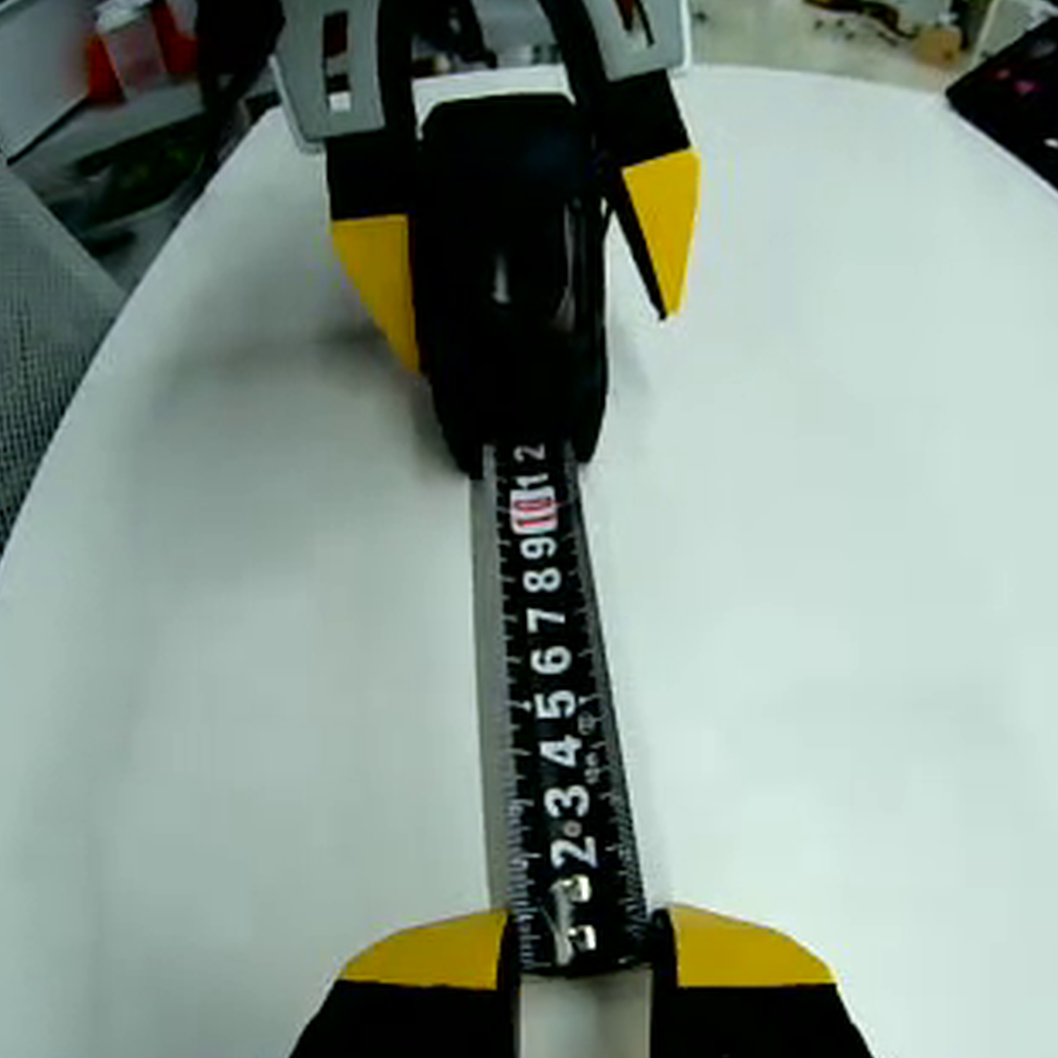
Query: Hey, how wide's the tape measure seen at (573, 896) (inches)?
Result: 0.9 in
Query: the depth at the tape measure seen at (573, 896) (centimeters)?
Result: 11.5 cm
